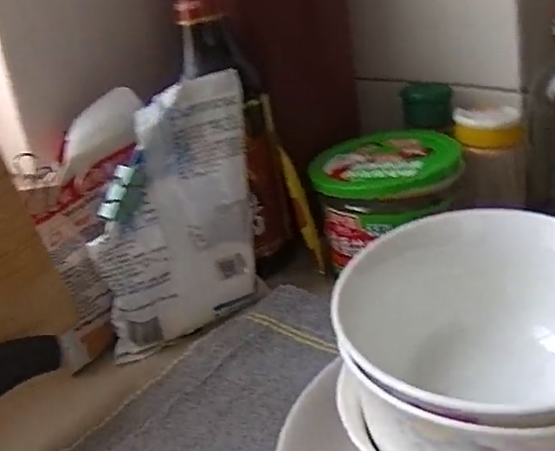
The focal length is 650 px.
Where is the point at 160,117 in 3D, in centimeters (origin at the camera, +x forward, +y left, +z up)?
(34.8, 6.4, 6.0)

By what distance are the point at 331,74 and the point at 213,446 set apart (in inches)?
11.35

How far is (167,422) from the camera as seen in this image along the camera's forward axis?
277mm

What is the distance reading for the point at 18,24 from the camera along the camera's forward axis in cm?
37.6

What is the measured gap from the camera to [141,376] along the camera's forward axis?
311 millimetres

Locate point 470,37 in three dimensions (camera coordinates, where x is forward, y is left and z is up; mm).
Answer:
(467, -144, 149)

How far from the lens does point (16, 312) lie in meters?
0.290

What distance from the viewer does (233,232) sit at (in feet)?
1.237

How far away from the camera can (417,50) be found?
0.497m

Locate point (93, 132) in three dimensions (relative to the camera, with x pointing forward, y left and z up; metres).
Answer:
(0.373, 0.109, 0.058)

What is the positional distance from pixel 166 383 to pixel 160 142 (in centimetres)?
13.2

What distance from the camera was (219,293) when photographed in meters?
0.367

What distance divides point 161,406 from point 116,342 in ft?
0.217

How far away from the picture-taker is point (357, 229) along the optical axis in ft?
1.266

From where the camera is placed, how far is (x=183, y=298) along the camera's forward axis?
14.38 inches
